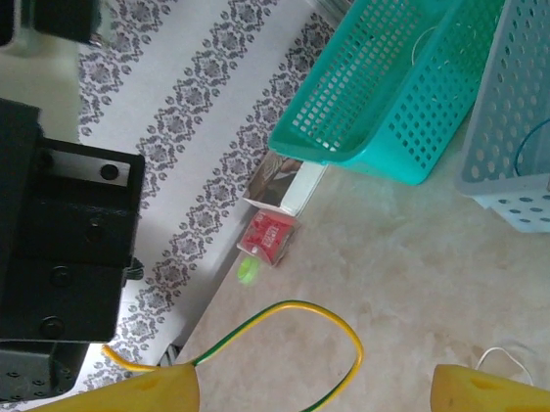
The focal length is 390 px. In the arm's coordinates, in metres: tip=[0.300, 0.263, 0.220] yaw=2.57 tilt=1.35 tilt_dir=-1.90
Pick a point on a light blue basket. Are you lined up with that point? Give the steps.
Light blue basket: pixel (509, 187)
Spot straight below the gripper: below the image
Gap right in the image ≈ 0.045 m
Gap up in the image ≈ 0.144 m
Image right, in the arm's axes = (cos(yaw), sin(yaw)) = (cos(2.57), sin(2.57)) = (-0.841, 0.541)
Image up, in the arm's axes = (-sin(yaw), cos(yaw)) = (-0.541, -0.841)
Move = gap right × image right + gap up × image up = 0.045 × (-0.841, 0.541) + 0.144 × (-0.541, -0.841) = (-0.116, -0.097) m
New position = tip + move = (0.300, 0.263) + (-0.116, -0.097) = (0.184, 0.166) m
Length of the move = √((-0.116)² + (-0.097)²) = 0.151 m
Lined up (within 0.02 m)? 0.151 ≥ 0.02, so no
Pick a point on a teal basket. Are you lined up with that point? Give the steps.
Teal basket: pixel (391, 109)
Spot straight below the gripper: below the image
Gap right in the image ≈ 0.002 m
Gap up in the image ≈ 0.274 m
Image right, in the arm's axes = (cos(yaw), sin(yaw)) = (cos(2.57), sin(2.57)) = (-0.841, 0.541)
Image up, in the arm's axes = (-sin(yaw), cos(yaw)) = (-0.541, -0.841)
Move = gap right × image right + gap up × image up = 0.002 × (-0.841, 0.541) + 0.274 × (-0.541, -0.841) = (-0.150, -0.229) m
New position = tip + move = (0.300, 0.263) + (-0.150, -0.229) = (0.150, 0.034) m
Length of the move = √((-0.150)² + (-0.229)²) = 0.274 m
Lined up (within 0.02 m)? 0.274 ≥ 0.02, so no
